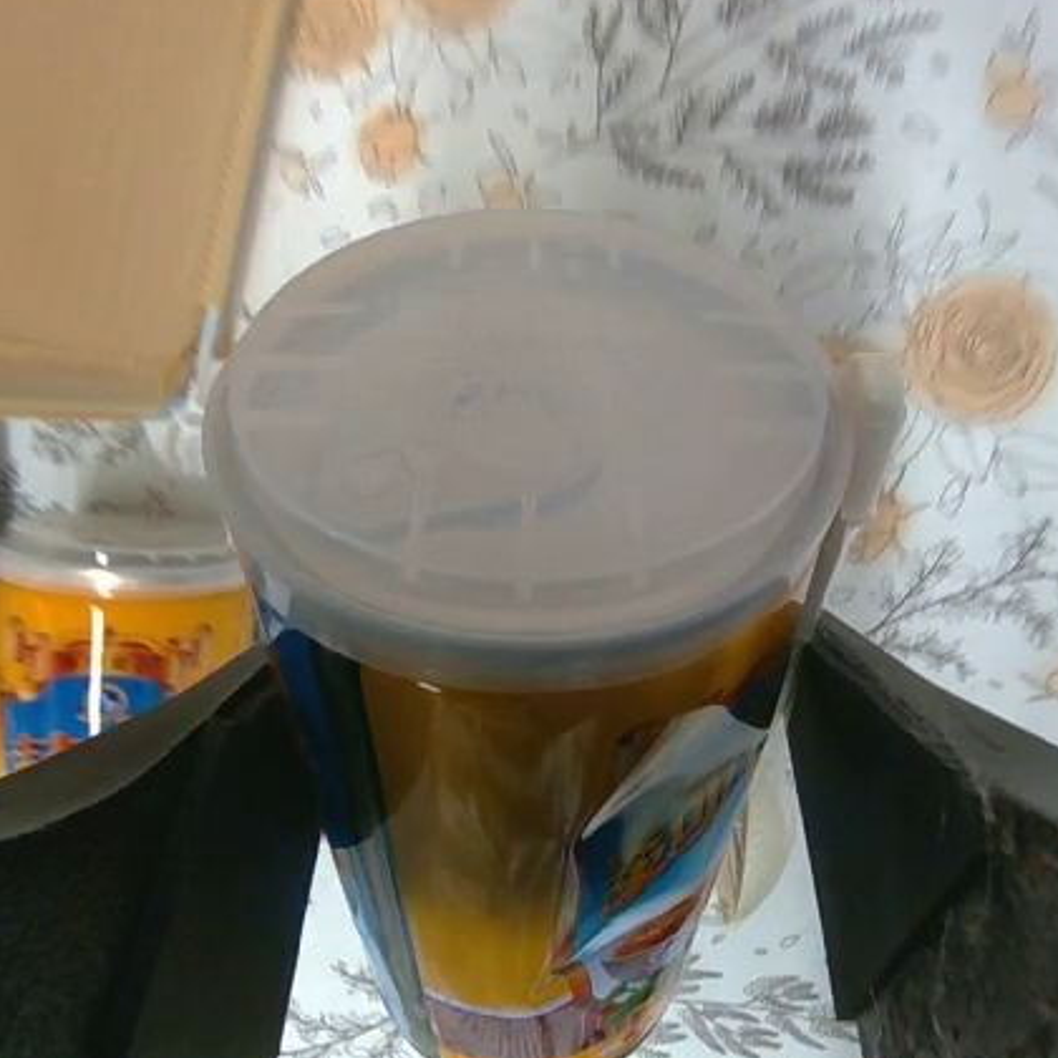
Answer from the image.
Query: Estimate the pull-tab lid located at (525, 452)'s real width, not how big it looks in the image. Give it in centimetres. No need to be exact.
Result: ~6 cm.
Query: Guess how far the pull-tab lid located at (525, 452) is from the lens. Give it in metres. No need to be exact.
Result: ~0.09 m.
